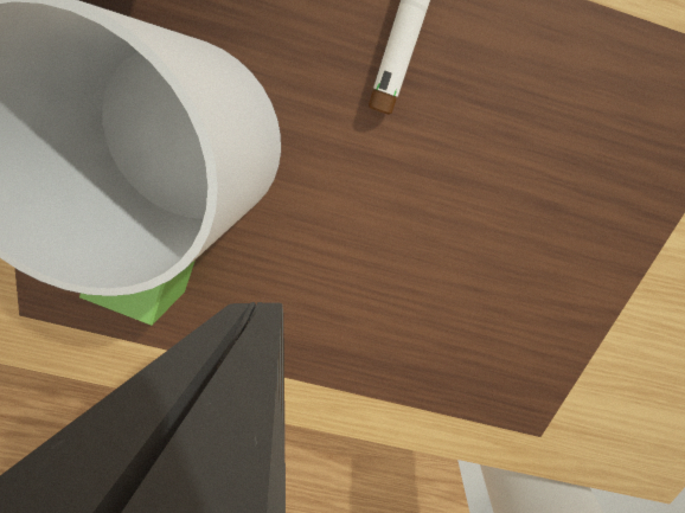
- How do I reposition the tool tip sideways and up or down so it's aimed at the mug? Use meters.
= 0.093 to the left / 0.038 up
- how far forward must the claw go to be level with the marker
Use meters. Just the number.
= 0.082
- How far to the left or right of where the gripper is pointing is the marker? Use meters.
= 0.052 to the right
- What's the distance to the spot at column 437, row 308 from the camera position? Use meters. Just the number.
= 0.222
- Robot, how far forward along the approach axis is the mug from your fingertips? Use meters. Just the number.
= 0.092
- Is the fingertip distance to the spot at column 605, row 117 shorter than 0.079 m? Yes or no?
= no
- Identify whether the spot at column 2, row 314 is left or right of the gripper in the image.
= left
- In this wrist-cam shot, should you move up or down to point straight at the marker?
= up
